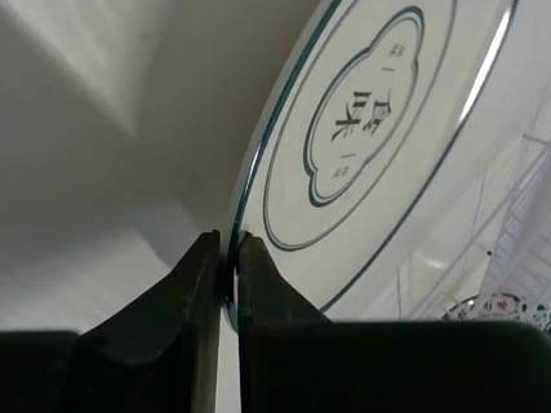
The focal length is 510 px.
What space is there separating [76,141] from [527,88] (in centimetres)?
33.3

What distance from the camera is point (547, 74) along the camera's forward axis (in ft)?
1.237

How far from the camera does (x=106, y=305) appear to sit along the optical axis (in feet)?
0.496

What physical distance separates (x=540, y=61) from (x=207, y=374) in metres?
0.339

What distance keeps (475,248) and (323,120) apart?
39.9cm

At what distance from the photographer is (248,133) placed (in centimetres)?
15.6

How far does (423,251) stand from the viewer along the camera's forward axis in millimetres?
378

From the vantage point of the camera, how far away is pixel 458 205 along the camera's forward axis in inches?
15.18

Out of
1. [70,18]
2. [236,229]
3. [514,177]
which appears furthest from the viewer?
[514,177]

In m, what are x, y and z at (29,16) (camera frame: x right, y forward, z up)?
(-0.046, 0.090, 0.035)

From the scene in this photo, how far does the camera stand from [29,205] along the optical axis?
11.2 centimetres

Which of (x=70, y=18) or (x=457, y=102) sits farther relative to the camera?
(x=457, y=102)

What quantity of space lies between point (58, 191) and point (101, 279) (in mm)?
37

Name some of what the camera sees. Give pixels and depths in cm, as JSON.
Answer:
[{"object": "plate", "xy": [390, 116], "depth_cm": 21.1}]

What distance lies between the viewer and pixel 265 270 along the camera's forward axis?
0.358 ft

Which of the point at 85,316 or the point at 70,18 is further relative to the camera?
the point at 85,316

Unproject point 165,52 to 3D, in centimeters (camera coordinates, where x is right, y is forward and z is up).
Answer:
(-2.6, 11.7, 3.6)

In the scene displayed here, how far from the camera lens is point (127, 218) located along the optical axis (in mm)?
137
